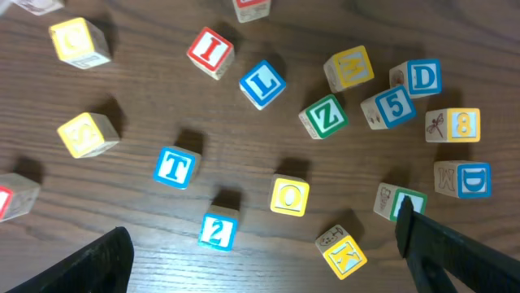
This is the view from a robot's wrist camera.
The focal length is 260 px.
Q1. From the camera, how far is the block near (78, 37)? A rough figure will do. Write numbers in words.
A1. twenty-two centimetres

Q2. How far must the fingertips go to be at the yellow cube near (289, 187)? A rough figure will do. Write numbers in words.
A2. fourteen centimetres

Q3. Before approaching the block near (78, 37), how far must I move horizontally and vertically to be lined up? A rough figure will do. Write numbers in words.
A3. left by fifteen centimetres; up by six centimetres

